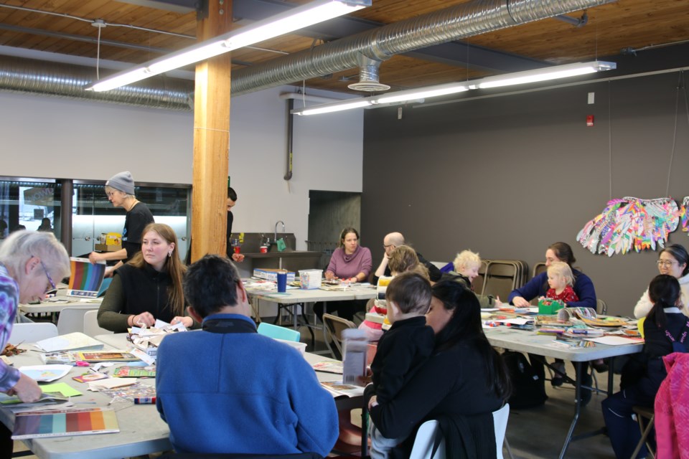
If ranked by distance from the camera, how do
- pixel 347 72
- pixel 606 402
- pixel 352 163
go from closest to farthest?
pixel 606 402 < pixel 347 72 < pixel 352 163

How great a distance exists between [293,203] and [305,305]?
1861 millimetres

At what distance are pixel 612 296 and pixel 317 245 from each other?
5.15 m

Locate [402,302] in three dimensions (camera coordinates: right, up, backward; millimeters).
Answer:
(240, -299, -2799)

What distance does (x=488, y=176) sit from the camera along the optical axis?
9297mm

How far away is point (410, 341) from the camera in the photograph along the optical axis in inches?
105

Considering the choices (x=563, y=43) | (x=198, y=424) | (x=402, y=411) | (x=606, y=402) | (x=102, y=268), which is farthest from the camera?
(x=563, y=43)

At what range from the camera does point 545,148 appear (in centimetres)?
867

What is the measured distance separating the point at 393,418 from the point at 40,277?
4.50 ft

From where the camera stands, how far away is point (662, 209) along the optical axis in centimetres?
745

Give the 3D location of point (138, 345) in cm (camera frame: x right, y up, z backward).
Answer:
(-104, -58, -343)

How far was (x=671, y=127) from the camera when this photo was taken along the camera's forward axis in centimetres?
745

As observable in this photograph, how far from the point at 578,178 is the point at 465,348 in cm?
623

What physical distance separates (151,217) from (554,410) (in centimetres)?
361

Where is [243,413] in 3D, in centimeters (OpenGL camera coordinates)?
(-31, -56, -209)

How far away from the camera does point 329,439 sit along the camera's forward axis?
220cm

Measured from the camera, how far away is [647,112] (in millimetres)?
7641

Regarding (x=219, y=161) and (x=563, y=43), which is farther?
(x=563, y=43)

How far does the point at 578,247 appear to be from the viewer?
826 centimetres

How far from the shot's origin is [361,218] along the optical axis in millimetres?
11289

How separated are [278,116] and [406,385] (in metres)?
8.10

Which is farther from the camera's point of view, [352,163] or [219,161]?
[352,163]

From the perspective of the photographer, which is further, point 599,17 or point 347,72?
point 347,72
